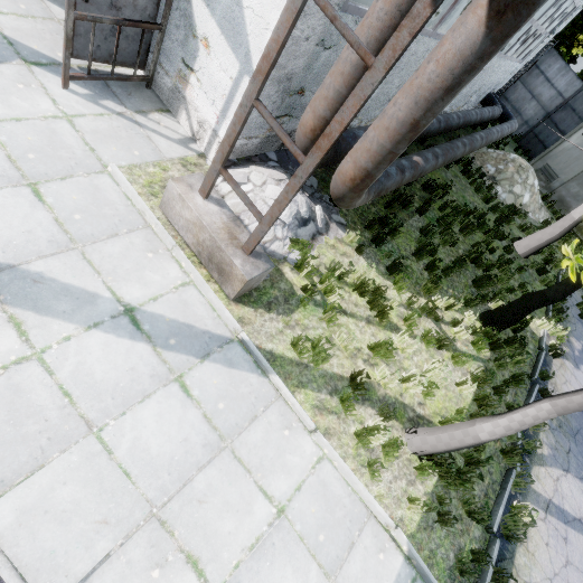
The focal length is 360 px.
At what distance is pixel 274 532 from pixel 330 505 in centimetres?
88

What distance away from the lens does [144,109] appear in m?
6.28

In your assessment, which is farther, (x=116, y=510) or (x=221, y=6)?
(x=221, y=6)

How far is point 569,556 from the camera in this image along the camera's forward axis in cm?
627

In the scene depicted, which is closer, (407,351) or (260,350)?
(260,350)

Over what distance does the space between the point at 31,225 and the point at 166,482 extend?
3322 mm

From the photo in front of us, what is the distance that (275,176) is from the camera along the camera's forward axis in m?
6.37

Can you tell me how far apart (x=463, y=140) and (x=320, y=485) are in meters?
10.7

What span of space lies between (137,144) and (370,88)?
408cm

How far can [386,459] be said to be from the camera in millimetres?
5240

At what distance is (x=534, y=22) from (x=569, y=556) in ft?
52.0

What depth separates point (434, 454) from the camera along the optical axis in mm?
5530

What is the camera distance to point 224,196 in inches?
241

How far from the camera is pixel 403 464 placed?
5.35m

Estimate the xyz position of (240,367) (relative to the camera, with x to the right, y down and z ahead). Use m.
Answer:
(-0.68, 1.03, 4.76)

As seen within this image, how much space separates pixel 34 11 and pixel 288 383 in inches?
281

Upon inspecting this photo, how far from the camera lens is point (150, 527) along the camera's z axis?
11.1 ft

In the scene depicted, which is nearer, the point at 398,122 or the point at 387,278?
the point at 398,122

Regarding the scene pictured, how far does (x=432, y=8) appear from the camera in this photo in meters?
2.72

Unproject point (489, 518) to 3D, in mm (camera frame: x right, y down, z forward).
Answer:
(3115, 3576, 5373)

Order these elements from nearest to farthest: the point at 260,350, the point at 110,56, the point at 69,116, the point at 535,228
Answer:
the point at 260,350 → the point at 69,116 → the point at 110,56 → the point at 535,228

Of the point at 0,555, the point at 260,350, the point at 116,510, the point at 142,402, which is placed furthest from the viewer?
the point at 260,350

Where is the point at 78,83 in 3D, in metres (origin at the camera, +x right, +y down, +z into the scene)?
(-3.28, -3.20, 5.80)
